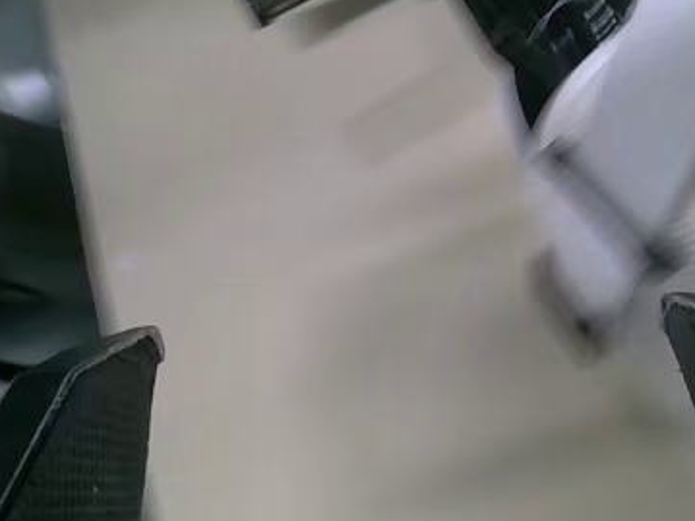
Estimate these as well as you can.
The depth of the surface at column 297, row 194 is 20.5 centimetres.
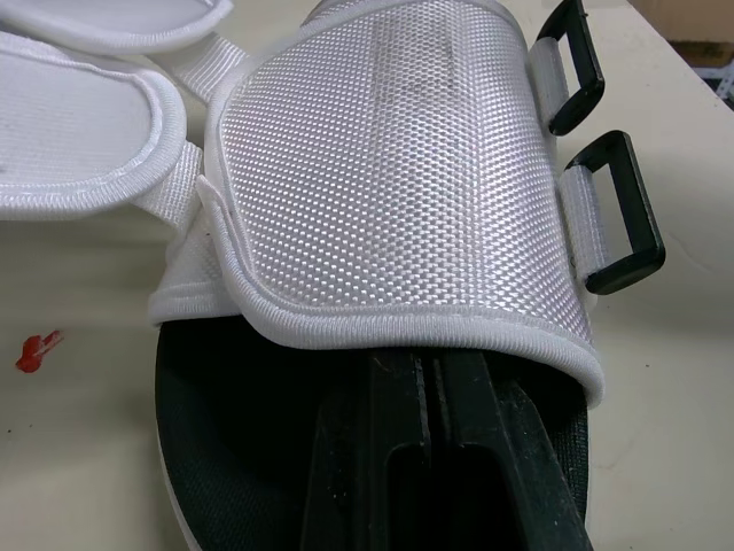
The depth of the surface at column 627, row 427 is 10.9 centimetres.
